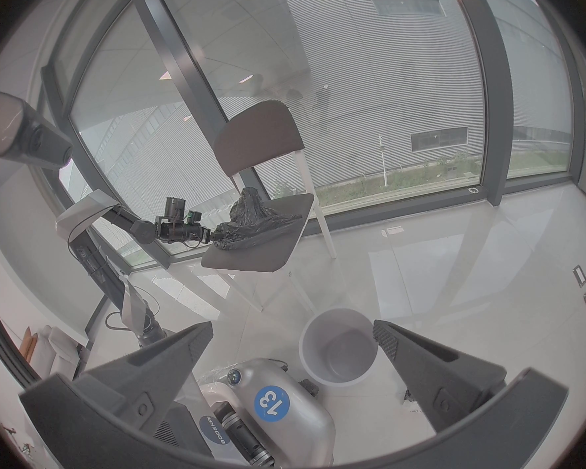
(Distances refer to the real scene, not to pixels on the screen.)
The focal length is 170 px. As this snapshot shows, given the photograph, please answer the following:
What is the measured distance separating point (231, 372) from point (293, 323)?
36.0 centimetres

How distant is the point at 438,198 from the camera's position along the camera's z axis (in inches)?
31.91

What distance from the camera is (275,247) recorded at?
47.0 cm

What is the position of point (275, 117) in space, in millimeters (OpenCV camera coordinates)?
(-57, -391, 508)

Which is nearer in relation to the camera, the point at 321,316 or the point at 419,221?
the point at 321,316

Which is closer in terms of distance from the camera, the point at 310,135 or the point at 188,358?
the point at 188,358

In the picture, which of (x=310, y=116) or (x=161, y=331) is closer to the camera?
(x=161, y=331)

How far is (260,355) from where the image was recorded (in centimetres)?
65.0

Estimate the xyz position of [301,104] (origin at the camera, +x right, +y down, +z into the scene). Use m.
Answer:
(0.042, -0.622, 0.709)

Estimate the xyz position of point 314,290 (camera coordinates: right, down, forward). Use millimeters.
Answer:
(107, 271, 809)

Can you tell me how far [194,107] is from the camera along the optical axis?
60.2cm

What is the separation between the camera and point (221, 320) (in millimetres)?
873

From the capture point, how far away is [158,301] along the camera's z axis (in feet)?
4.13

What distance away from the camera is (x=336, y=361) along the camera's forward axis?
528 millimetres

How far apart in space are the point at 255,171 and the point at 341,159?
482 mm

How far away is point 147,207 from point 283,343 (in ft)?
5.12

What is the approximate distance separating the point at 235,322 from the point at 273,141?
87.9 cm

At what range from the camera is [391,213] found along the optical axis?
0.92 metres

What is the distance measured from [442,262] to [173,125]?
159.0cm

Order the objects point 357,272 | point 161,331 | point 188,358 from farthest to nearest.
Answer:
1. point 357,272
2. point 161,331
3. point 188,358

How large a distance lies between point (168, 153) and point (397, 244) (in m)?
1.46

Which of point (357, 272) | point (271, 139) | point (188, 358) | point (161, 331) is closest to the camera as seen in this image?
point (188, 358)

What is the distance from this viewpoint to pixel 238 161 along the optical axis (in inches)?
26.03
